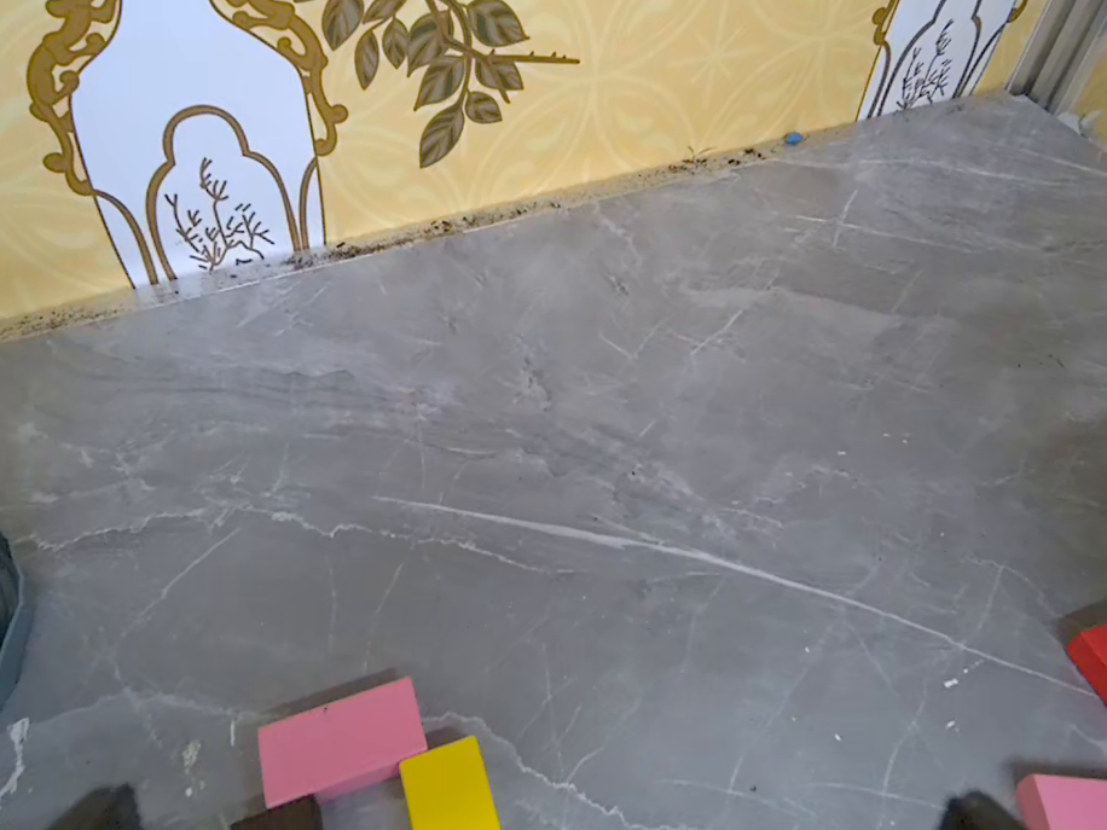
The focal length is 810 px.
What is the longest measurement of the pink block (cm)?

close to 6.0 centimeters

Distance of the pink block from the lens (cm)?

30.4 centimeters from the camera.

